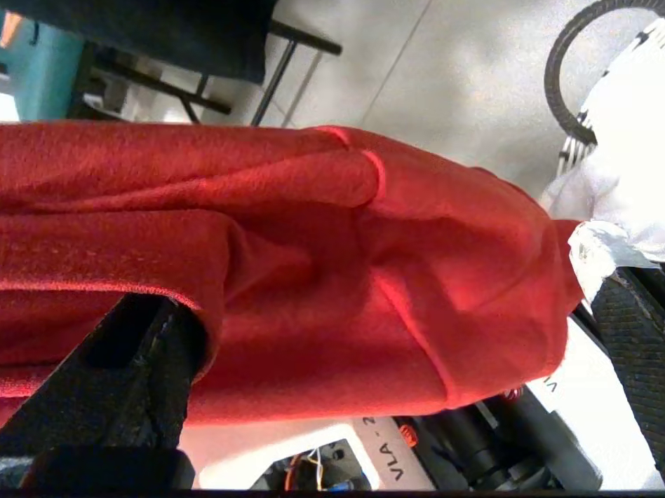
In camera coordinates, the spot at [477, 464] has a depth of 17.9 in.
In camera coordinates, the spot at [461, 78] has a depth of 34.5 in.
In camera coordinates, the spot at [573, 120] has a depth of 16.0 in.
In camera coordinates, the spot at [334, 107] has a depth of 46.0 in.
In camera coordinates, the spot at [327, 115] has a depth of 46.9 in.
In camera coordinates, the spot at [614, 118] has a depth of 15.1 in.
